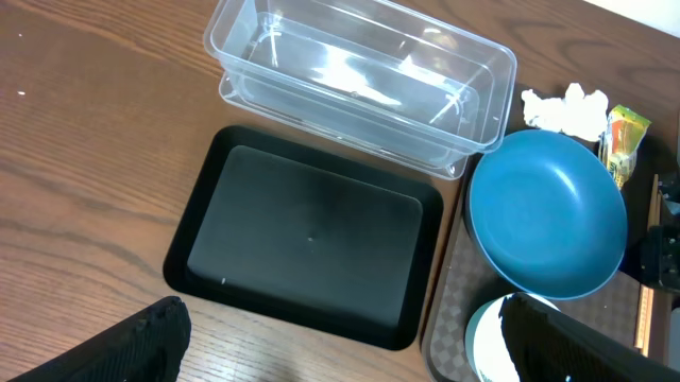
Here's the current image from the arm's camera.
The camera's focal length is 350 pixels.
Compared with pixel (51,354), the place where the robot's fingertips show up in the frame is higher.
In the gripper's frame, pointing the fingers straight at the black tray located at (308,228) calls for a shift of 3.9 centimetres to the left and 14.4 centimetres down.
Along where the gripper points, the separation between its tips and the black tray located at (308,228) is 27.1 centimetres.
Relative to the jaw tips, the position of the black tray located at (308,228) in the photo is higher.
